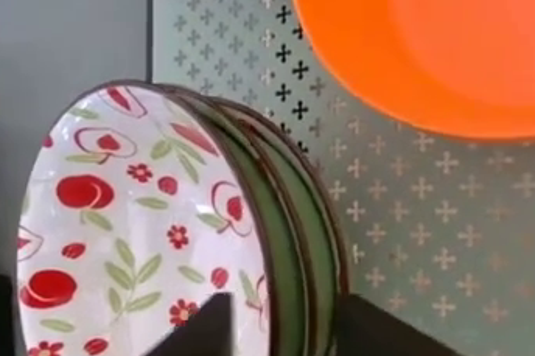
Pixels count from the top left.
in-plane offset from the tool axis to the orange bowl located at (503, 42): 2.6 inches to the right, 2.3 inches up
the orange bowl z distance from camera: 5.8 inches
